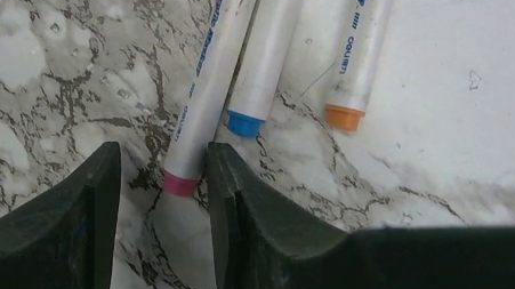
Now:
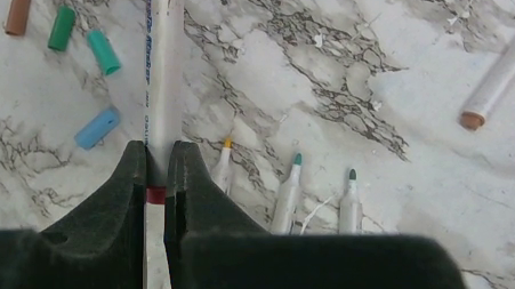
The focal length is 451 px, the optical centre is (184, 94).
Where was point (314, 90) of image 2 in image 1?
out of view
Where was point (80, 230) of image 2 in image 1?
on the gripper
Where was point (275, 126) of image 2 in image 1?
out of view
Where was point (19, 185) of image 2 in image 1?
out of view
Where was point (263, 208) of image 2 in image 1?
out of view
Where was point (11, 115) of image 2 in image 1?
out of view
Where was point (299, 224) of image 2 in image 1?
out of view
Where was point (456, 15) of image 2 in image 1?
out of view
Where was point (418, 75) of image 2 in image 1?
out of view
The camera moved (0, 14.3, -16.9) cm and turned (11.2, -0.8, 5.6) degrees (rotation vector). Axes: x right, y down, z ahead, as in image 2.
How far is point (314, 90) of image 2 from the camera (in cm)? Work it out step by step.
Match in image 1: out of view, so can't triangulate
Estimated depth ≈ 29.1 cm
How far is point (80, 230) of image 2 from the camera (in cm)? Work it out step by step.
Match in image 1: it moves with the camera, so can't triangulate
Estimated depth ≈ 7.8 cm
